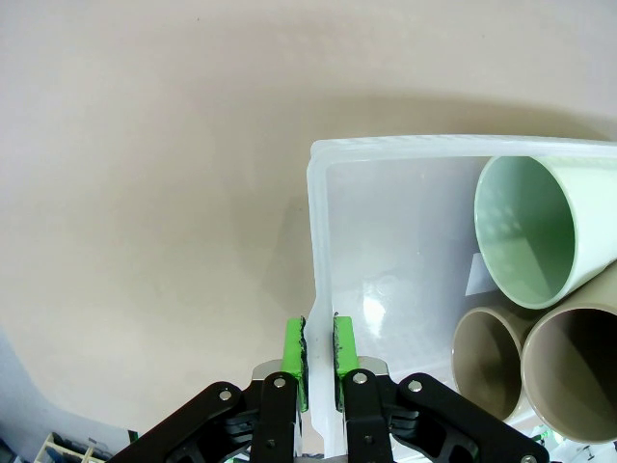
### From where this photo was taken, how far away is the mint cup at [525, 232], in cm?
18.7 centimeters

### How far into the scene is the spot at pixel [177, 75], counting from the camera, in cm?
19.5 centimeters

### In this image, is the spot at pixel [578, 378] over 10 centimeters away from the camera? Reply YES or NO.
YES

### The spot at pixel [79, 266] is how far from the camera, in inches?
9.6 inches

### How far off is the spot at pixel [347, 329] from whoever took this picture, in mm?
136 millimeters

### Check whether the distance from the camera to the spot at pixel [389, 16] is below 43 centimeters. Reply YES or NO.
YES

